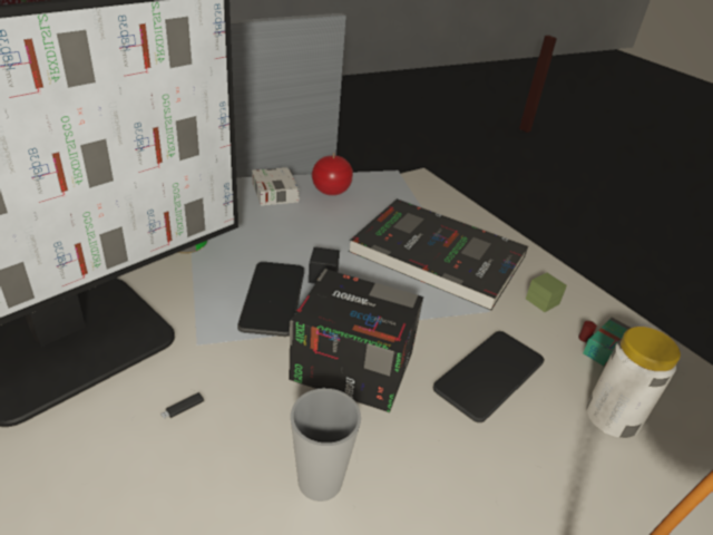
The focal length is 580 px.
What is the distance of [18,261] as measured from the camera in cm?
61.6

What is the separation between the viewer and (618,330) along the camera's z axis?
79.0 centimetres

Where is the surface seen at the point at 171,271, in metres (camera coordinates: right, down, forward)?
(-0.273, 0.006, 0.853)

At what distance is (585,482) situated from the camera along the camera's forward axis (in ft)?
2.06

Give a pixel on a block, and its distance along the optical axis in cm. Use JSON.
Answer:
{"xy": [322, 262], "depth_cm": 83.5}

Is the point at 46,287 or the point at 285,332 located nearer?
the point at 46,287

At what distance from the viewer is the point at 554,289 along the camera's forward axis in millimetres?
839

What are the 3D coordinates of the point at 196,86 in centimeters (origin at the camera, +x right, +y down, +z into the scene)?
(-18.6, -21.0, 67.1)

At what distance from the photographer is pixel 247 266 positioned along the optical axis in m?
0.88

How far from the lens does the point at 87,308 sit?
29.93 inches

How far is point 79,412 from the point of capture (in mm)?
640

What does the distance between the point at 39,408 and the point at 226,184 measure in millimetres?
347

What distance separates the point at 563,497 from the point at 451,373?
187mm

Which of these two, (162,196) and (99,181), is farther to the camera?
(162,196)

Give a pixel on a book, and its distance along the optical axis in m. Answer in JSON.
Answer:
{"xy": [440, 252], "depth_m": 0.913}

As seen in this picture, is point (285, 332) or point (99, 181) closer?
point (99, 181)

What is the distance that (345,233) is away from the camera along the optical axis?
0.97 meters

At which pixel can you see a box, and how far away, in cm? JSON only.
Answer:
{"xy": [354, 338], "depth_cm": 63.2}

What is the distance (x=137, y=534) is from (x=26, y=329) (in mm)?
325

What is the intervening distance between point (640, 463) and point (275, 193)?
0.68m
